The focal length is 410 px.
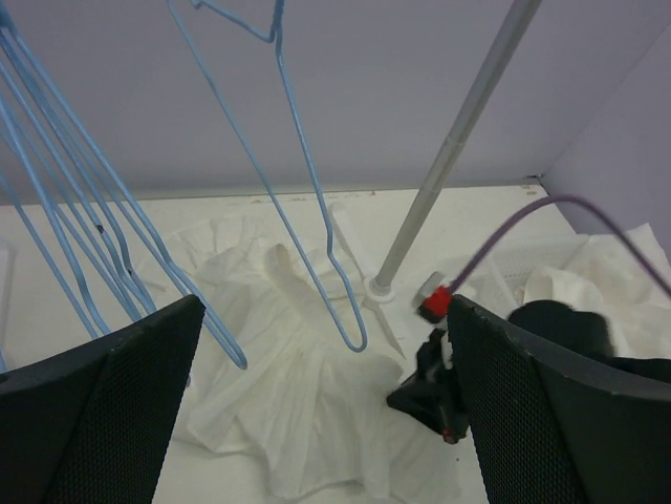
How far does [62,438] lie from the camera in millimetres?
75

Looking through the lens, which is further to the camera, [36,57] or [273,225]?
[273,225]

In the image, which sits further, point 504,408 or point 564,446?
point 504,408

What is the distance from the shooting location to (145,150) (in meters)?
0.647

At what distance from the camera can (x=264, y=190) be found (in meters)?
0.763

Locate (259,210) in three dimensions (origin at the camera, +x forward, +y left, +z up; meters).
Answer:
(0.728, 0.147, 0.079)

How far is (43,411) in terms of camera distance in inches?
2.77

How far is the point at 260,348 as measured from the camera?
57.5 cm

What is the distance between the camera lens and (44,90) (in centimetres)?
54.8

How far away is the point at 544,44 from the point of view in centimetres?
69.1

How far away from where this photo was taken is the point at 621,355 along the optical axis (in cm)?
55.8

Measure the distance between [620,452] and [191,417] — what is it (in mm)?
526

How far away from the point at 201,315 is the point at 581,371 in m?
0.122

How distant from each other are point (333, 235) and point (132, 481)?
0.635 meters

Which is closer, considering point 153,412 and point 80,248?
point 153,412

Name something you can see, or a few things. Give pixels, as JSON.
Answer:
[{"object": "hanger", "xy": [299, 126]}]

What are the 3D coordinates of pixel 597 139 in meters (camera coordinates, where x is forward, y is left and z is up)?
(0.886, -0.559, 0.254)

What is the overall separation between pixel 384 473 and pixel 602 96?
2.761 feet
